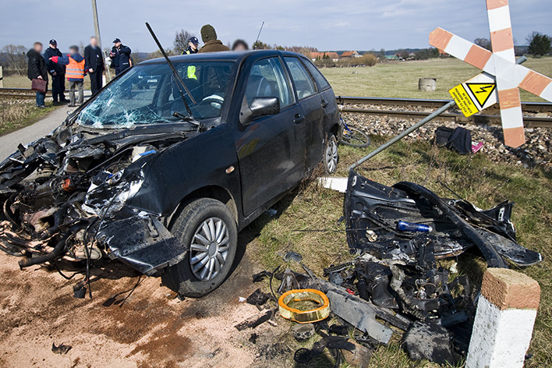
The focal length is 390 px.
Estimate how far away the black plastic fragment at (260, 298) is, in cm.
334.2
